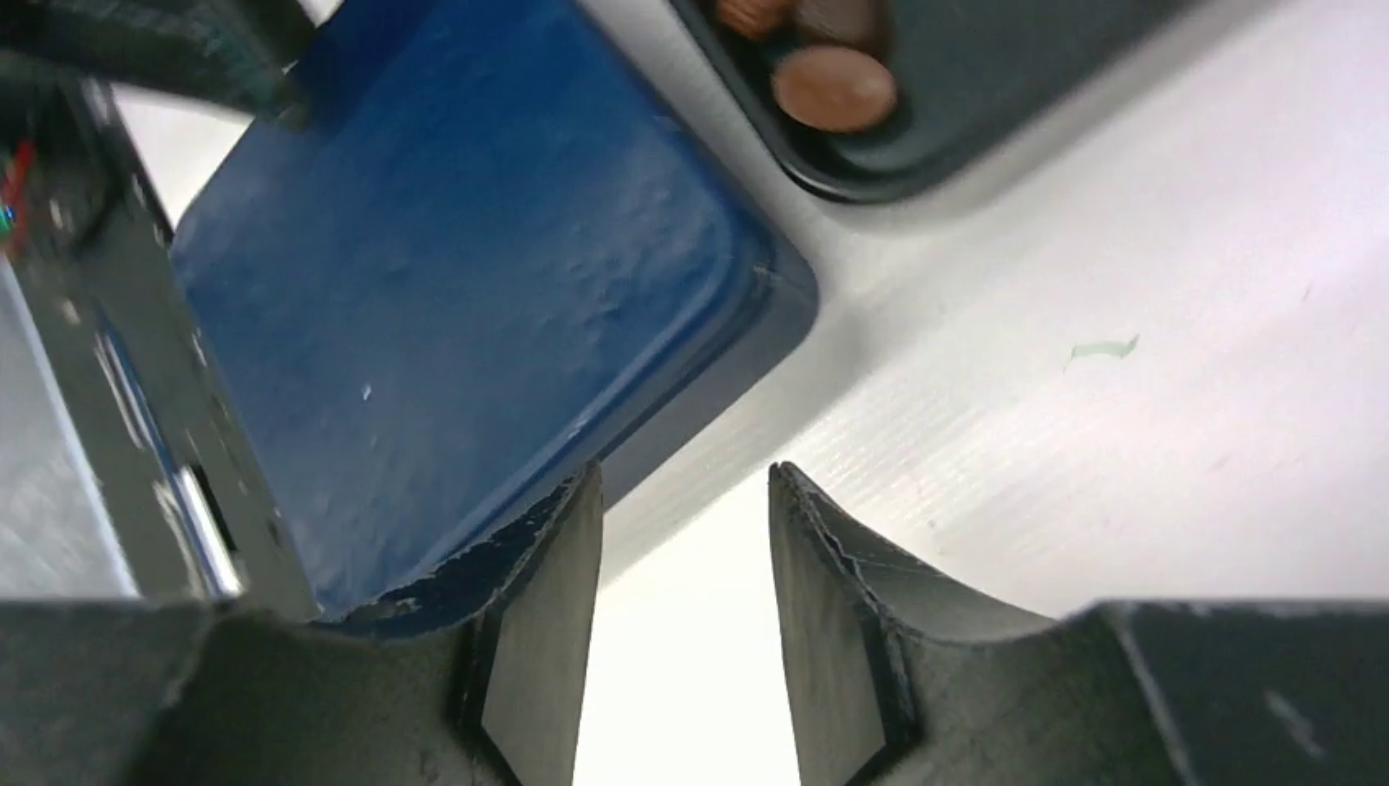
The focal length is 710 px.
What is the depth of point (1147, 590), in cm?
20.0
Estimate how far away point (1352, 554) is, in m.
0.184
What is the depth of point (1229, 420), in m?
0.195
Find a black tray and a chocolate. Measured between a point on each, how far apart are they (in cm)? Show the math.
Black tray: at (991, 58), depth ≈ 22.1 cm
Chocolate: at (831, 85), depth ≈ 22.2 cm
Difference across the image ≈ 5.1 cm
Depth difference = 22.2 − 22.1 = 0.1 cm
Total distance = √(difference across the image² + depth difference²) = √(5.1² + 0.1²) = 5.1 cm
